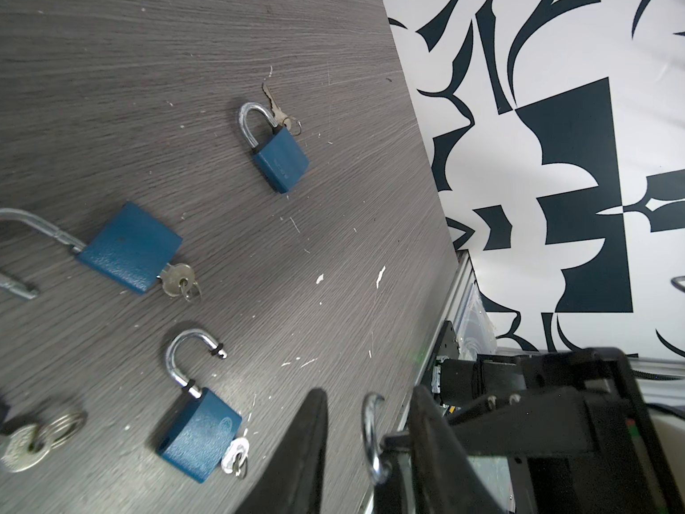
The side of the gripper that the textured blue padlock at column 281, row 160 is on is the left.
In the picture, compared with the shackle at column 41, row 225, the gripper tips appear lower.
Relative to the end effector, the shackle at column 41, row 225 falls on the left.
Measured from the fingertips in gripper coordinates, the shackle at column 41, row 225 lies 152 mm left, 28 mm up and 69 mm forward.
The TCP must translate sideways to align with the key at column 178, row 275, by 116 mm left.
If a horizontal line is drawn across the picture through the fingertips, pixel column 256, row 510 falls below it.
